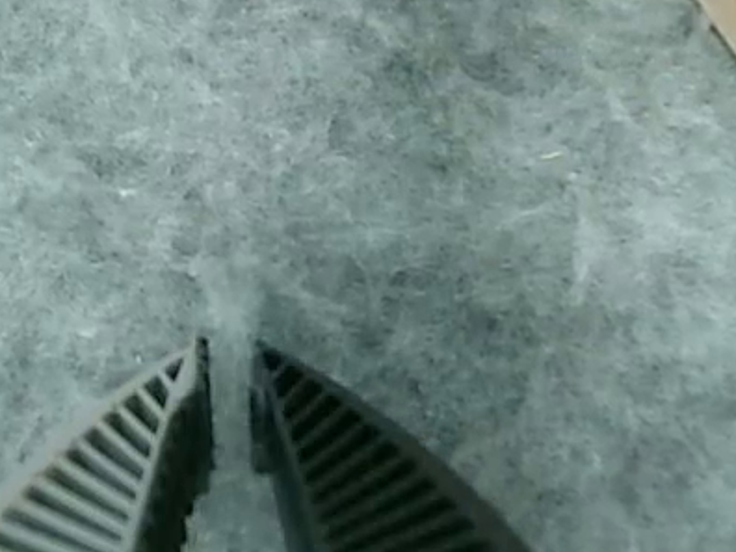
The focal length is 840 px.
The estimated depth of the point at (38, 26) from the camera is 162 millimeters.
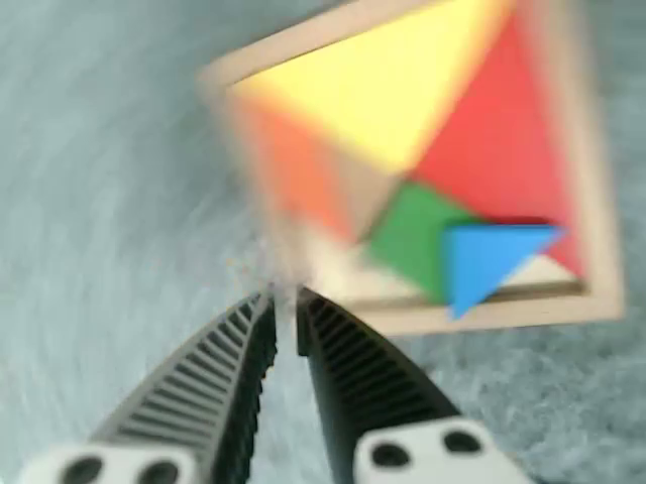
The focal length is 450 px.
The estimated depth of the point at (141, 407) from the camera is 84 millimeters.
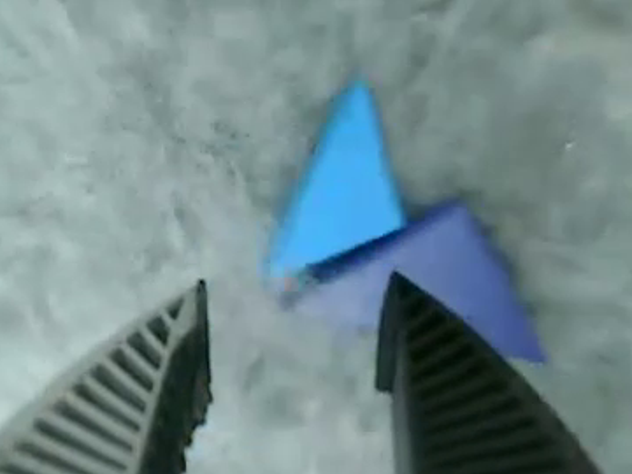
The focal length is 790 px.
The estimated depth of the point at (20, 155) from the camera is 177 millimeters.
